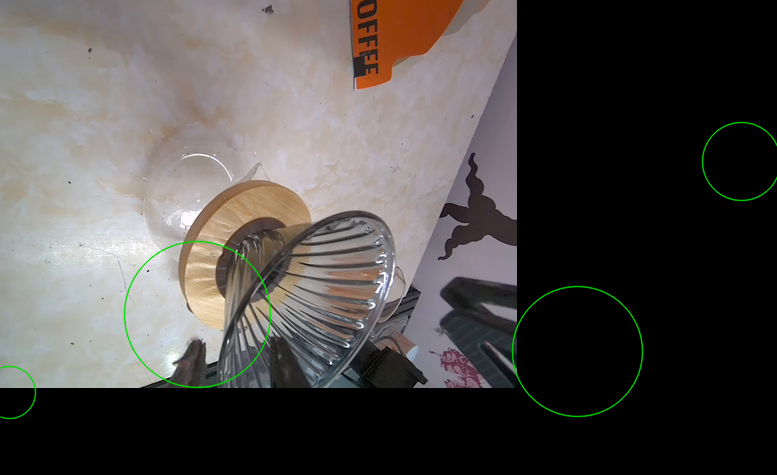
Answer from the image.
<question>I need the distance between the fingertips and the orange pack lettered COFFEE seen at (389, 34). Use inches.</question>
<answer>12.8</answer>
